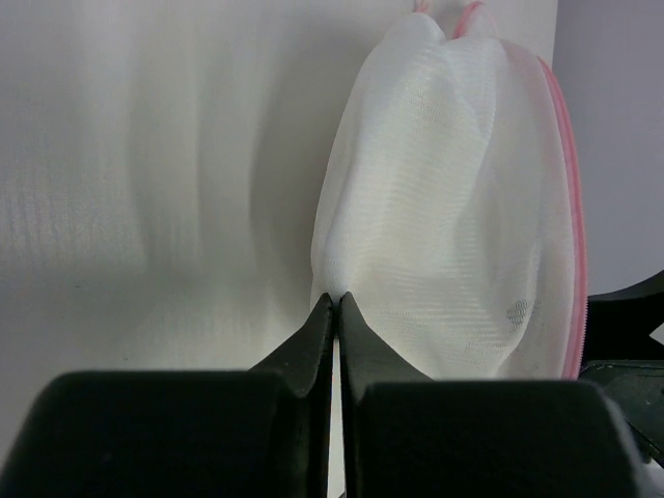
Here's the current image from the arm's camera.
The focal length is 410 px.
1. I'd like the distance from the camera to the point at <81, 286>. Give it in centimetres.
11.7
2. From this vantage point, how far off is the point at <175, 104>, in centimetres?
13.5
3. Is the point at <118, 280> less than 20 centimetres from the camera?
Yes.
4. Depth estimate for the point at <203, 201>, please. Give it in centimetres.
14.8
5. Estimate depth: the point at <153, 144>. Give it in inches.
5.1
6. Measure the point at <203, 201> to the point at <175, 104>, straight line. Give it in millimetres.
34
